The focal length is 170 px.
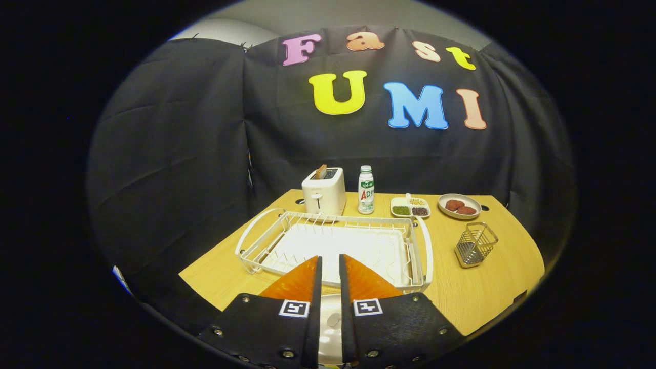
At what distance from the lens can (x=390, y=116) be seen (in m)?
0.748

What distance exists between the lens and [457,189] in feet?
2.613

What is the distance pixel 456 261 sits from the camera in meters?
0.306

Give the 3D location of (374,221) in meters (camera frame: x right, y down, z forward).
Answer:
(0.119, 0.100, 0.464)

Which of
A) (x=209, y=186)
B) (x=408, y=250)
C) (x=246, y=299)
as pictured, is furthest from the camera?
(x=209, y=186)

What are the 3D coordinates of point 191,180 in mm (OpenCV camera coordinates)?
(-698, -60, 610)

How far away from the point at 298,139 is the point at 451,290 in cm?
96.5

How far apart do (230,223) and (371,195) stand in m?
0.811

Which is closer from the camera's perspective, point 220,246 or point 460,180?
point 220,246

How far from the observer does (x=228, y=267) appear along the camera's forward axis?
35.5 cm

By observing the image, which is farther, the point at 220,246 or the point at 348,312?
the point at 220,246

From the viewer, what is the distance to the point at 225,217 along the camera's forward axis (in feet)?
2.671

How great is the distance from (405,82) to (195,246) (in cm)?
151.8

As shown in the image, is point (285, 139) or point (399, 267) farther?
point (285, 139)

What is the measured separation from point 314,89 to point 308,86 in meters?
0.042

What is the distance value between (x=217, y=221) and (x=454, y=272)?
41.67 inches

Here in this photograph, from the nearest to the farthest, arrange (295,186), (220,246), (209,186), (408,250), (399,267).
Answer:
(399,267), (408,250), (220,246), (209,186), (295,186)

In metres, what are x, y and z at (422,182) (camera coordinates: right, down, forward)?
(0.498, -0.054, 0.837)

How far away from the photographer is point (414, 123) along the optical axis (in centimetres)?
73.6

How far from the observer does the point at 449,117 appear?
674 millimetres

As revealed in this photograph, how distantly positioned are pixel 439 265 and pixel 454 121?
86.0cm

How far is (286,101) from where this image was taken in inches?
30.72

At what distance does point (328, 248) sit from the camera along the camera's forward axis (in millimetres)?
439
